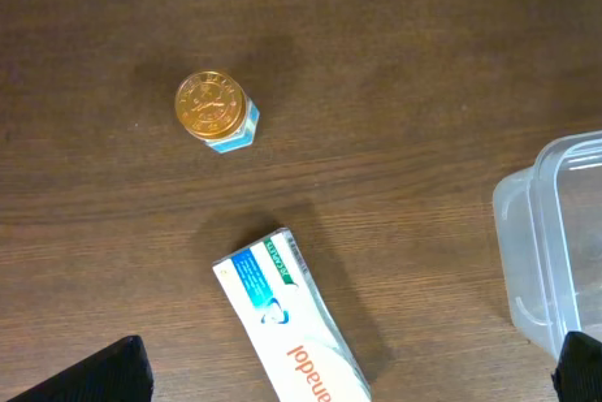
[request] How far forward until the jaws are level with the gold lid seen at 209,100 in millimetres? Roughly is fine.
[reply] ~172 mm
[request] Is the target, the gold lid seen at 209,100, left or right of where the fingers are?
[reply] left
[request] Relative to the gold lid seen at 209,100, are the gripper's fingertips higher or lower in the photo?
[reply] lower
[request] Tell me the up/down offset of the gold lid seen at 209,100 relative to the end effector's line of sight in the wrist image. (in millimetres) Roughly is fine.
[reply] up by 21 mm
